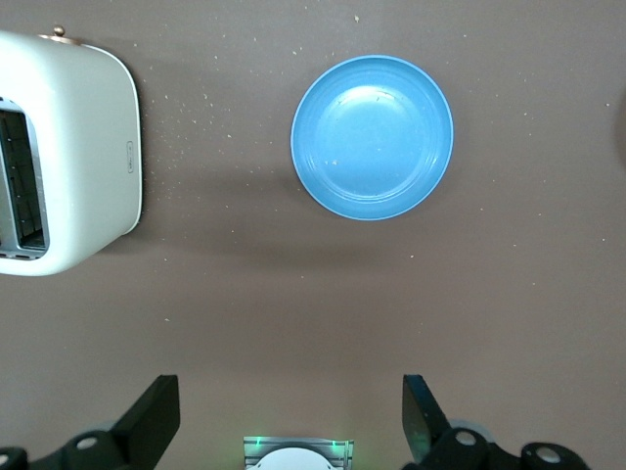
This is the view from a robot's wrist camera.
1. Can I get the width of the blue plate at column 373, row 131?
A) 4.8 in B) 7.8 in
B
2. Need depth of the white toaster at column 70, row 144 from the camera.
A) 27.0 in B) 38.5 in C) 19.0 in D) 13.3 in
D
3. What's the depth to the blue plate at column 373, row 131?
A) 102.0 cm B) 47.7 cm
B
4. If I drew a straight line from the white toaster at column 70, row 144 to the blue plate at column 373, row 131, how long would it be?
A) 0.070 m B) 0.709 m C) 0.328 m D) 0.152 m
C
